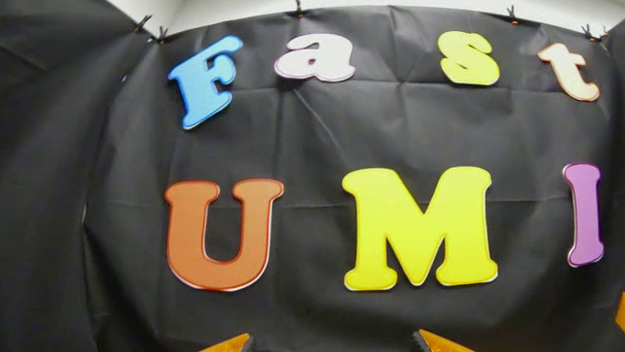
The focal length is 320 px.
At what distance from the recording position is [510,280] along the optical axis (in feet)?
1.934

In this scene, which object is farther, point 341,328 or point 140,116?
point 140,116

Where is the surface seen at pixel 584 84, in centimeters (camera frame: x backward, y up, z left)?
(-76.7, 43.3, -97.3)

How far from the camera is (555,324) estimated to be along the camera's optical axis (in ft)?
1.761

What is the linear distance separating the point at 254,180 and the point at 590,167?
958 millimetres

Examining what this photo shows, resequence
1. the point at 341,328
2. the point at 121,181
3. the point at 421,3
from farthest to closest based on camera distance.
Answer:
the point at 421,3 > the point at 121,181 > the point at 341,328

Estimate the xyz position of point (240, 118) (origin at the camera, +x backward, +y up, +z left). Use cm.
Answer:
(-91.2, 19.9, 21.8)

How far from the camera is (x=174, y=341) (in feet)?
2.056

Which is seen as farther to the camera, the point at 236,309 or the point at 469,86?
the point at 469,86

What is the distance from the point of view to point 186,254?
717 mm

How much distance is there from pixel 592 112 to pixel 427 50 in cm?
63.0

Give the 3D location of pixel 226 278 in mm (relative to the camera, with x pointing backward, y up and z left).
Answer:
(-681, -271, 210)

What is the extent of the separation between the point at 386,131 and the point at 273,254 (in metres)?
0.465

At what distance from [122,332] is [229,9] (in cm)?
168.1

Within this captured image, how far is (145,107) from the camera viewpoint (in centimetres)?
94.6

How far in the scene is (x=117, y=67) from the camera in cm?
94.0

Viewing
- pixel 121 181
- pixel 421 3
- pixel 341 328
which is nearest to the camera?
pixel 341 328

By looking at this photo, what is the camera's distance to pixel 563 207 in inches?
24.55

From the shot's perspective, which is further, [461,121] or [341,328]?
[461,121]

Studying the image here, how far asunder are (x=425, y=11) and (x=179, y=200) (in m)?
1.187

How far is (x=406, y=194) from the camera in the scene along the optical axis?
0.702 m

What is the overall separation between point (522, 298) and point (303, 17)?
1306 millimetres

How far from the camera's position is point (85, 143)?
2.538ft
